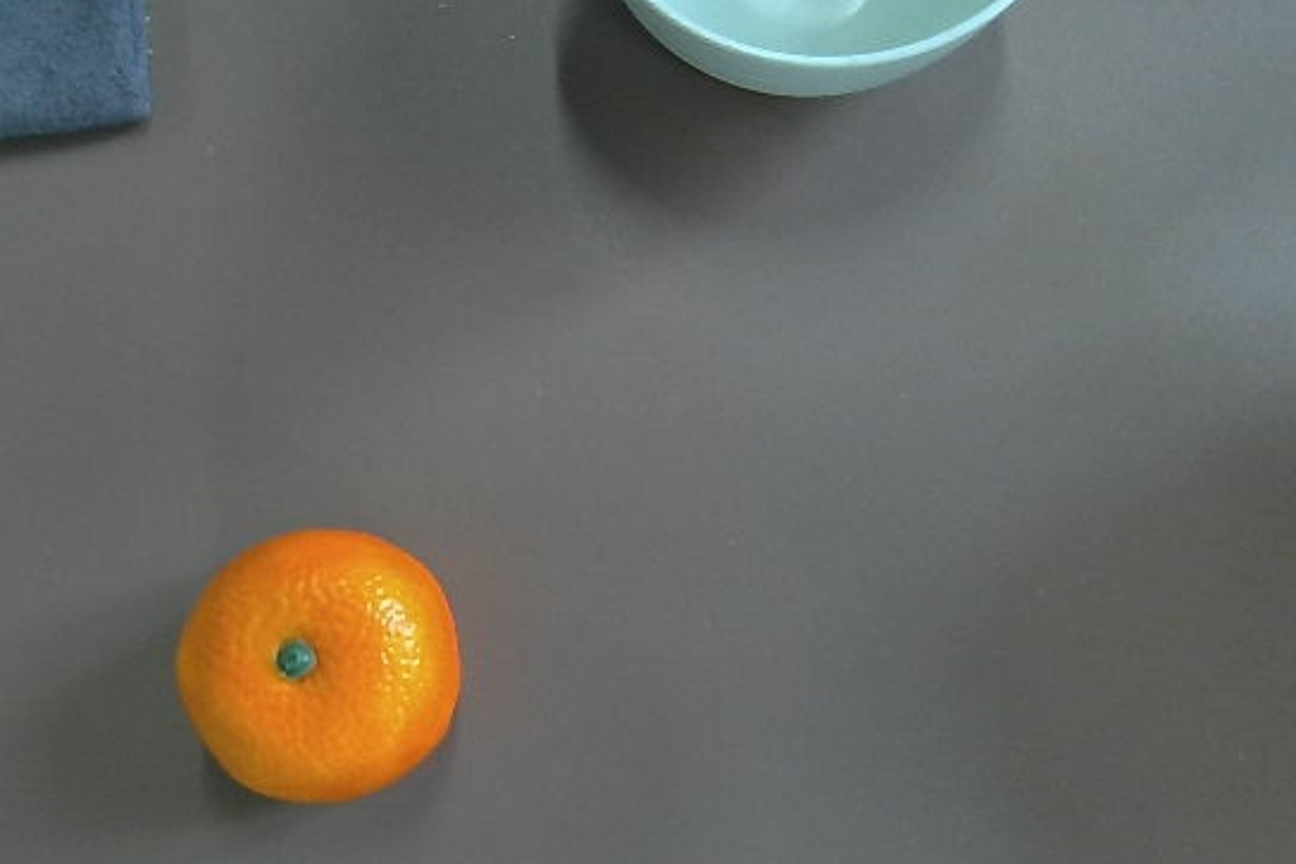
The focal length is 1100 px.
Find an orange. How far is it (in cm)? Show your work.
Pixel: (320, 648)
Opposite edges: (177, 665), (458, 665)
Span in pixels = 458 - 177 = 281 px
True span ~ 7.1 cm
Distance = focal length * true span / span in pixels = 1100 * 7.1 / 281 = 27.8 cm
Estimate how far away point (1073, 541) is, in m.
0.31
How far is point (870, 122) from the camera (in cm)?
33.8
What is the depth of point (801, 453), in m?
0.32
